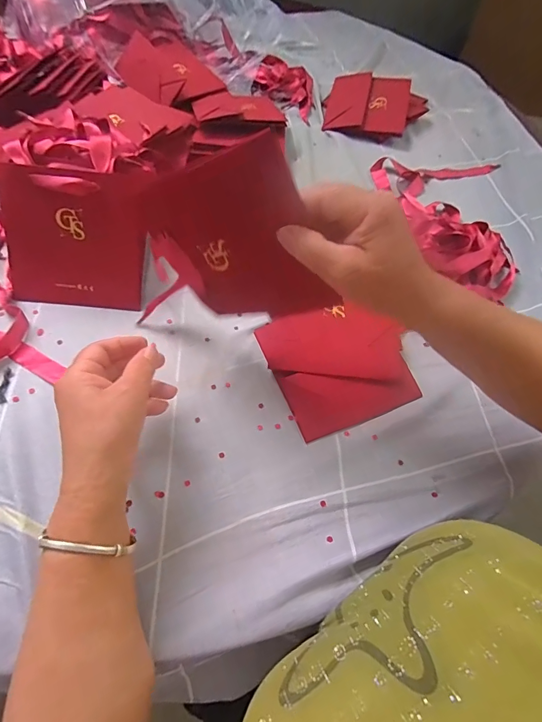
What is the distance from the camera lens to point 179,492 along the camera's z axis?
1.070ft

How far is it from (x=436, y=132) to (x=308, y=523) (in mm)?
728

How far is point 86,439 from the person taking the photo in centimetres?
24.3

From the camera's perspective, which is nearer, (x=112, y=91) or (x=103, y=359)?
(x=103, y=359)

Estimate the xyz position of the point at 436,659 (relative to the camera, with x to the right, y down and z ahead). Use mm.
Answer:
(94, 169, 209)

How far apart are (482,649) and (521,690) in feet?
0.07

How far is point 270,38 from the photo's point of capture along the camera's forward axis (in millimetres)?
715

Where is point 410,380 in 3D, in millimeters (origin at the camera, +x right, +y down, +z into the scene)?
(150, 21, 397)

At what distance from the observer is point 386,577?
0.880 ft

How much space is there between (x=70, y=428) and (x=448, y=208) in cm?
58.6

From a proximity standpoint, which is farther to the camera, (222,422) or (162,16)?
(162,16)

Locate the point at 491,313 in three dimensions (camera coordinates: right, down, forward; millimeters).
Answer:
(164, -35, 275)

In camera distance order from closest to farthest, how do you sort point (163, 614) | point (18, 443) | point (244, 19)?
point (163, 614) < point (18, 443) < point (244, 19)

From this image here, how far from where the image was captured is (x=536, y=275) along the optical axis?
1.684ft

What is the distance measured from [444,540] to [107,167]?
18.02 inches

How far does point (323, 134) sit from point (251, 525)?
2.132ft

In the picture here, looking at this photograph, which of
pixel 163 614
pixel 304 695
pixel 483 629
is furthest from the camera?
pixel 163 614

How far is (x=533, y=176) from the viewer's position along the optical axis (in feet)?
2.12

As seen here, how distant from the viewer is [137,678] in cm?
23.8

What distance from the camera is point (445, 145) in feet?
2.22

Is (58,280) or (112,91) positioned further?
(112,91)

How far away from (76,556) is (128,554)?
3.5cm

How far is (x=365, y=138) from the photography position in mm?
658
